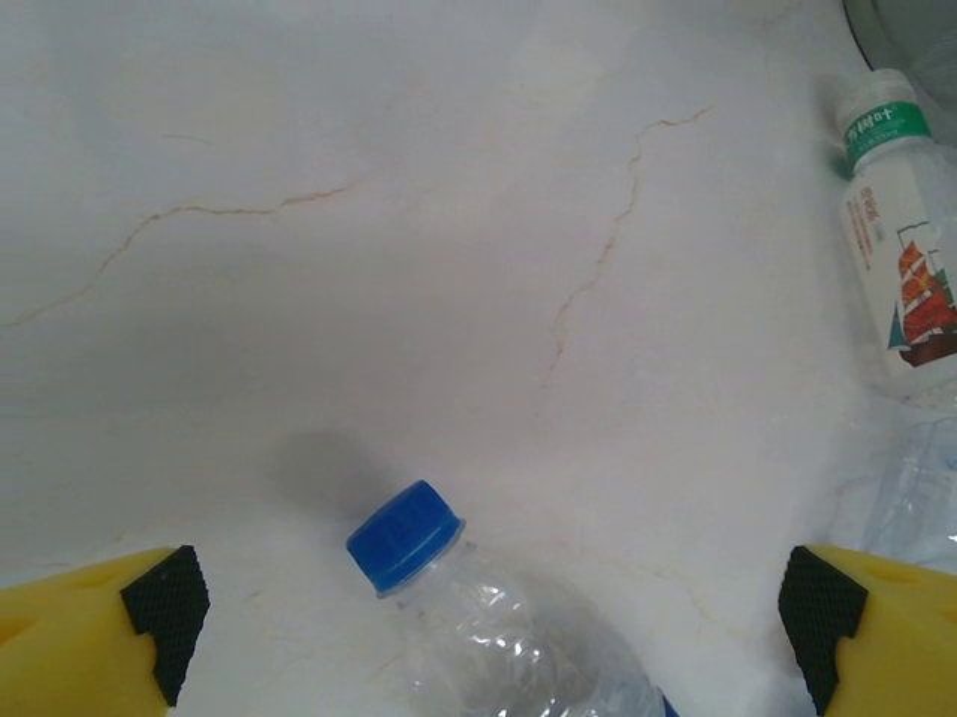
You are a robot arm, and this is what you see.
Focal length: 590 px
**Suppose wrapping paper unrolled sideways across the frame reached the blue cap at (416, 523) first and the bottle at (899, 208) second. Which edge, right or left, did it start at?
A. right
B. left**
B

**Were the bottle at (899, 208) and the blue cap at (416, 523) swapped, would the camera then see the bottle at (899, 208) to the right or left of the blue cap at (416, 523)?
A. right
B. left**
B

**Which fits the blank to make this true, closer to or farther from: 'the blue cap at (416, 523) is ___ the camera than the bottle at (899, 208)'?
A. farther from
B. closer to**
B

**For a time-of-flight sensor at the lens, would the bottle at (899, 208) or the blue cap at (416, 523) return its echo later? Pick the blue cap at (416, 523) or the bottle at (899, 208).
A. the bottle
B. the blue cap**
A

